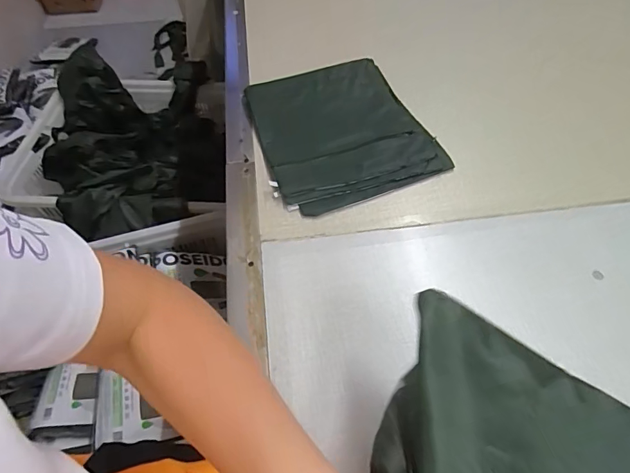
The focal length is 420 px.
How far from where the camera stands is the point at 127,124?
1.494m

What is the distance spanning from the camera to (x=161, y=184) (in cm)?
131.8

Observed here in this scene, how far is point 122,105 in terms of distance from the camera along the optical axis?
1454 millimetres

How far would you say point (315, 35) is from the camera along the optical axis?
4.462 feet

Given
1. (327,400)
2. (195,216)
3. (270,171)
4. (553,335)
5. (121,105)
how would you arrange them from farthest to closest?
(121,105), (195,216), (270,171), (553,335), (327,400)

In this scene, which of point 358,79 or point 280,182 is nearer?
point 280,182

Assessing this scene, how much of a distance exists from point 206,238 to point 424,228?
0.741 metres

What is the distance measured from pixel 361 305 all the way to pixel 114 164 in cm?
102.9

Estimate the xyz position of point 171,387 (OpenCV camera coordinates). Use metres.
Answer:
(-0.091, 0.096, 0.269)

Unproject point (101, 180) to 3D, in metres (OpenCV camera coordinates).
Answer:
(-0.652, -0.170, 1.289)

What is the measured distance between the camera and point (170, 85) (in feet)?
4.911

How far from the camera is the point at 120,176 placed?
1282mm

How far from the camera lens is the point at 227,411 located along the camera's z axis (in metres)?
0.271

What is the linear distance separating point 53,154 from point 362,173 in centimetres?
107.5

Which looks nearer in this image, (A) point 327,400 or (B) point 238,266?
(A) point 327,400

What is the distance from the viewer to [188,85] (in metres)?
1.482

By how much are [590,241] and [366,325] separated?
352mm

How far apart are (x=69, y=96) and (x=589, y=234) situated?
4.949 ft

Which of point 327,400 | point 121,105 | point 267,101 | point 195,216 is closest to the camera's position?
point 327,400

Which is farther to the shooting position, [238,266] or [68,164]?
[68,164]

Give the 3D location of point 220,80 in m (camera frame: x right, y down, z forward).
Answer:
(-0.327, -0.538, 1.458)

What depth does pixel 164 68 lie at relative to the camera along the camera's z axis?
210.8cm

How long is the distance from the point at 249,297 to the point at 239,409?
0.300 meters
